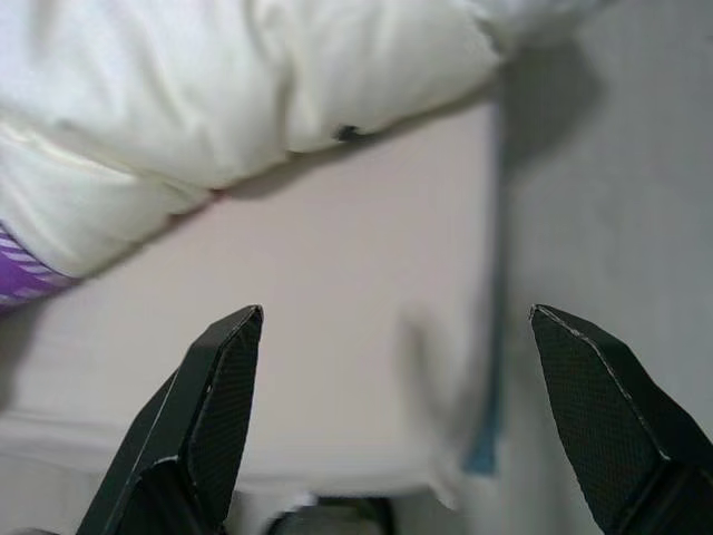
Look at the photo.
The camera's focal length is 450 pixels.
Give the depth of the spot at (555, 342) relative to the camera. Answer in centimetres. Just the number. 10.1
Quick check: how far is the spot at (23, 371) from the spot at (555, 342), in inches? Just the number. 12.6
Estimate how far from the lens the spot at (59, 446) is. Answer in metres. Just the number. 0.279
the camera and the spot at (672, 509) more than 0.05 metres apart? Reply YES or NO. YES.
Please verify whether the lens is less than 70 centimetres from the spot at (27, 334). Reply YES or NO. YES.
